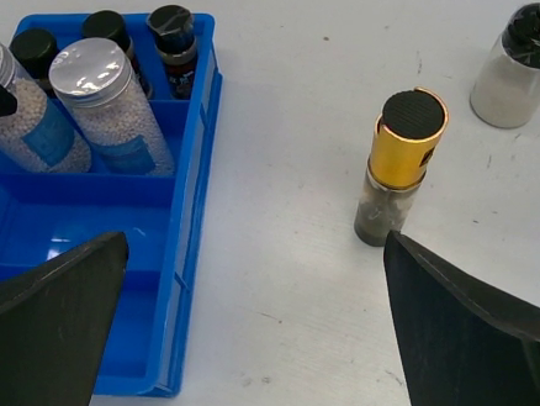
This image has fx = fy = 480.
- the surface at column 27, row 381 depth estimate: 3.7 inches.
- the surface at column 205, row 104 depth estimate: 17.9 inches.
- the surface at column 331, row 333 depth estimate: 16.0 inches.
